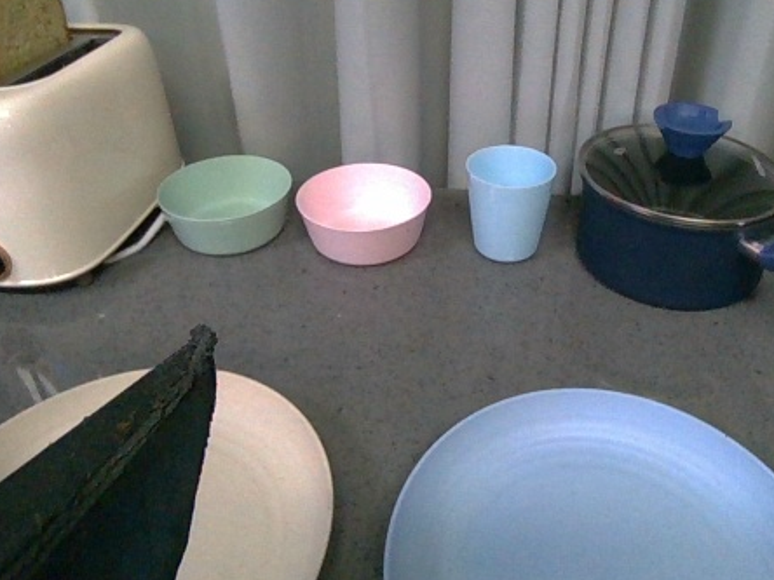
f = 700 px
**Distance from the jaw tips to the blue plate @ (614,511) along the approach axis? Give it in inches.**
approximately 6.8 inches

**What's the left-right and up-down distance between where the gripper is pointing and the blue plate @ (614,511)? Give it in inches.**
right by 3.5 inches / down by 10.6 inches

